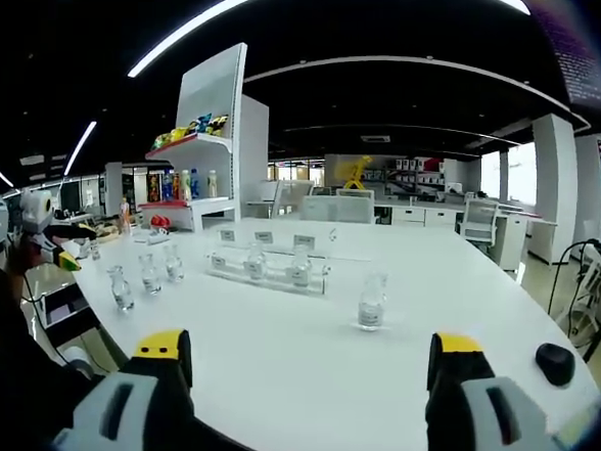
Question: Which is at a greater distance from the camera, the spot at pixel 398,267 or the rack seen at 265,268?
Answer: The spot at pixel 398,267, I'd say.

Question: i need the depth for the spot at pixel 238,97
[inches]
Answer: Roughly 49 inches.

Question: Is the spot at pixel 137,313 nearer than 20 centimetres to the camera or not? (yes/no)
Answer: No.

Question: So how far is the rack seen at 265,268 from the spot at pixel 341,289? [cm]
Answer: Around 18 centimetres.

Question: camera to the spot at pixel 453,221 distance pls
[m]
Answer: I'd say 2.05 metres.

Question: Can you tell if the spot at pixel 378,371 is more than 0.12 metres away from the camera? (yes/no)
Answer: Yes.

